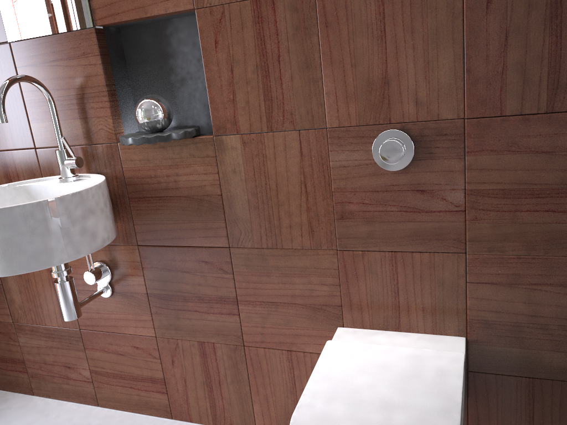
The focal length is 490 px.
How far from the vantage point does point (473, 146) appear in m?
1.09

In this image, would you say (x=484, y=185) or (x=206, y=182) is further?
(x=206, y=182)

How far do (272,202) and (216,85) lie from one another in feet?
1.10

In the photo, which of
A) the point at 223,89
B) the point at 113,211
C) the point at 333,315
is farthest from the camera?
the point at 113,211

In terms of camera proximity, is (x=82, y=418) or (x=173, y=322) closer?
(x=173, y=322)

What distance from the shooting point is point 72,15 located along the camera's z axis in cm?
135

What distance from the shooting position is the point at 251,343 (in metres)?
1.47

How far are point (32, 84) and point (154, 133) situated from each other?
0.47 m

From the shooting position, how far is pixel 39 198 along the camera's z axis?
58.5 inches

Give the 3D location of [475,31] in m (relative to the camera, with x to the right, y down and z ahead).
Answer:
(0.40, -0.38, 1.02)

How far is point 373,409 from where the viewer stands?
969 millimetres

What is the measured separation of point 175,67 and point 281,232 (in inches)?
22.5

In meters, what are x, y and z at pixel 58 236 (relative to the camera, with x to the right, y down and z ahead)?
(-0.55, 0.06, 1.20)

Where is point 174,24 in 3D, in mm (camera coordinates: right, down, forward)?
(-308, -532, 1385)

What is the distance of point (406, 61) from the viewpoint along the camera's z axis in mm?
1090

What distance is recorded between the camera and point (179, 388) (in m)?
1.63

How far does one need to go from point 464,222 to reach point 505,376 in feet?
1.34

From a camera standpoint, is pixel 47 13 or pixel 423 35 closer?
pixel 423 35

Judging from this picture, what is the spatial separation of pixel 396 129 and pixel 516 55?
0.28 m

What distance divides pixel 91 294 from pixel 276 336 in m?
0.66

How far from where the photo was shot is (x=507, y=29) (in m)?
1.00

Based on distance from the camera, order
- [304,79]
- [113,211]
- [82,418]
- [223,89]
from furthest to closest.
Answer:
[82,418] > [113,211] > [223,89] > [304,79]

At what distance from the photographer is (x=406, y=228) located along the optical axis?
47.2 inches
